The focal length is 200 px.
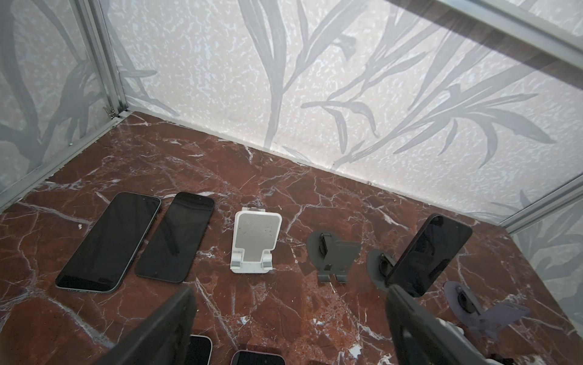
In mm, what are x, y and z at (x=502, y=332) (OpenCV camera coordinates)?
(417, 276, 401)

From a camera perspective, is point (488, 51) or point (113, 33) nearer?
point (488, 51)

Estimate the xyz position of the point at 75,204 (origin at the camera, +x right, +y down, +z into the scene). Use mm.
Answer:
(-345, 33, 328)

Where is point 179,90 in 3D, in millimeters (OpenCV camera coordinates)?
(-271, -209, 502)

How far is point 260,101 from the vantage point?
1.639ft

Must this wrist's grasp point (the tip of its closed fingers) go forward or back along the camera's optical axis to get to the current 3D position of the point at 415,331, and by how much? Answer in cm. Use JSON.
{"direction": "back", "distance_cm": 2.2}

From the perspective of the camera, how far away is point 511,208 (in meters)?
0.64

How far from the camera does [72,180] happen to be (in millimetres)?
351

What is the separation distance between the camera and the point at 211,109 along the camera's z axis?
0.53 m

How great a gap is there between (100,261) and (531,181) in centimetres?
98.1

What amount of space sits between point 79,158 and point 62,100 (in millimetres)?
134

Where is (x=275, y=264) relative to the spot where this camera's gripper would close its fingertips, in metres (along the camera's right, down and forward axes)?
(-0.025, 0.084, 0.264)

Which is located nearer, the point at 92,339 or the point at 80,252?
the point at 92,339

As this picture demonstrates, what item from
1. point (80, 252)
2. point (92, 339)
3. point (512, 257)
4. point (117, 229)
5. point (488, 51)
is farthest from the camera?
point (512, 257)

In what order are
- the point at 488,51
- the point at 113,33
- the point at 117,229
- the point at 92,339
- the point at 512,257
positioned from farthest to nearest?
the point at 512,257
the point at 113,33
the point at 488,51
the point at 117,229
the point at 92,339

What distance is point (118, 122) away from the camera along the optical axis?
1.555ft

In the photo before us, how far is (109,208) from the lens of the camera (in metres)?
0.33

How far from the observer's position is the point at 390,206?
546 millimetres

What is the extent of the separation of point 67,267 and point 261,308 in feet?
0.86

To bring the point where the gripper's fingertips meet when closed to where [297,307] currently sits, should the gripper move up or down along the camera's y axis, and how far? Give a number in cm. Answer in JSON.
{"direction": "down", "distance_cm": 13.5}

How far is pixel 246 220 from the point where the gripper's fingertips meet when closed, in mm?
209

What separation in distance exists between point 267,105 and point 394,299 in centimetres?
48.5

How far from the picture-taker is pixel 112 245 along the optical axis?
29.9 cm

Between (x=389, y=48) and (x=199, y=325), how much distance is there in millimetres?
548

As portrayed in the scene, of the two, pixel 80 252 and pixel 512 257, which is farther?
pixel 512 257

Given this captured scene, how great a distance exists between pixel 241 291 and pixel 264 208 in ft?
0.51

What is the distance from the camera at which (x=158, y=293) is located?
28.5 centimetres
